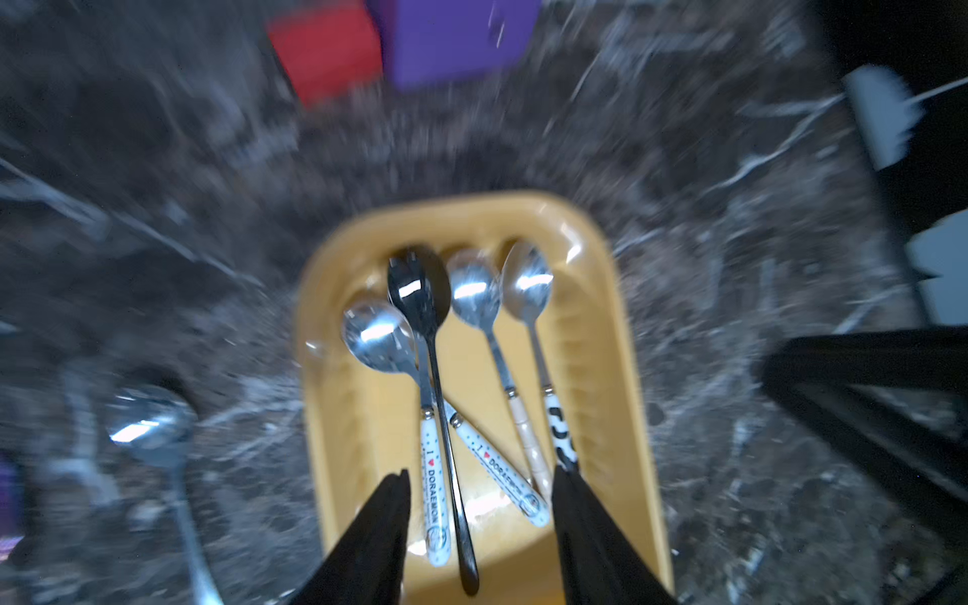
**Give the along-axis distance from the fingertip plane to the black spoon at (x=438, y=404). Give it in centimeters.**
roughly 10.4 centimeters

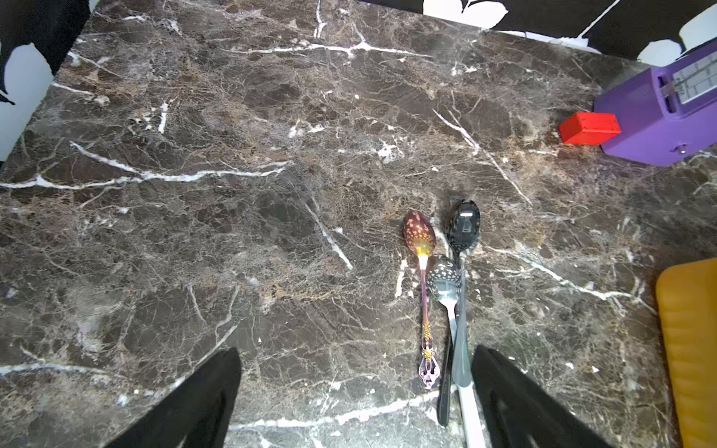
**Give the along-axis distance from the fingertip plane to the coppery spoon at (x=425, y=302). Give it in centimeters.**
roughly 13.1 centimeters

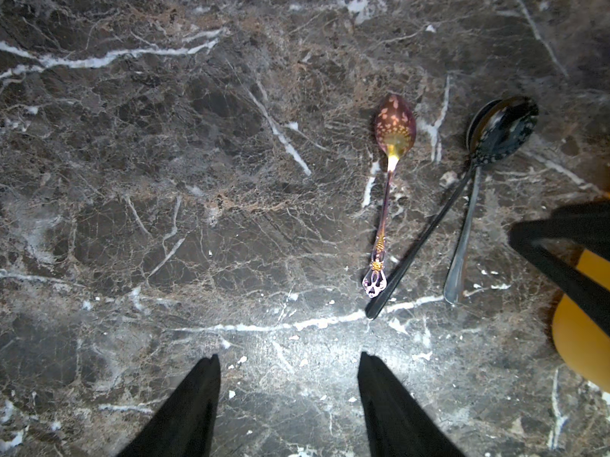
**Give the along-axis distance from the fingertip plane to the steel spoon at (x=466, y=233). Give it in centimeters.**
roughly 13.5 centimeters

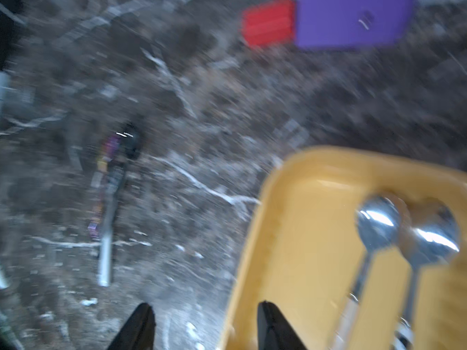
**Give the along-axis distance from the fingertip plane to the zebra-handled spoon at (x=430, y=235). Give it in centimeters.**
roughly 9.3 centimeters

